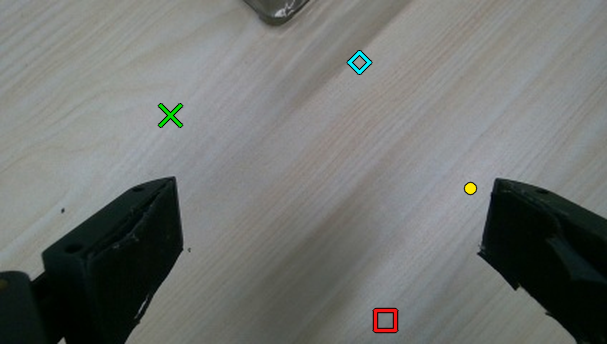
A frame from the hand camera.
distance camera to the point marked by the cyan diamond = 16cm.
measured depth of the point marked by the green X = 15cm.
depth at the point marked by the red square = 14cm.
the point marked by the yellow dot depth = 15cm.
